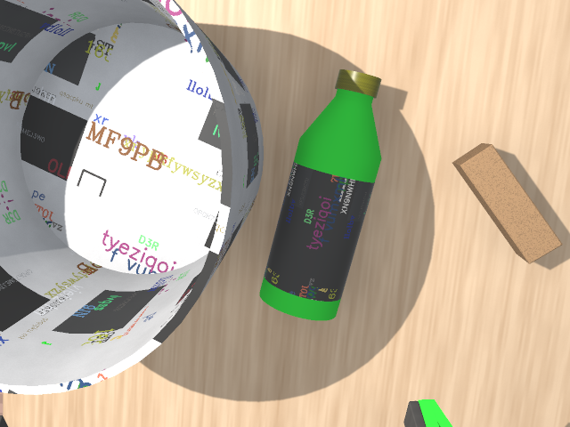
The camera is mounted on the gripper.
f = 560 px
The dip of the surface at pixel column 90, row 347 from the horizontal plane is 86 deg.
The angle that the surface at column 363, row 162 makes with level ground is 38 deg.
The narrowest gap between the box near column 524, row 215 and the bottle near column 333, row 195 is 2.1 inches.
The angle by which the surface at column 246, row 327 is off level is 0 deg.
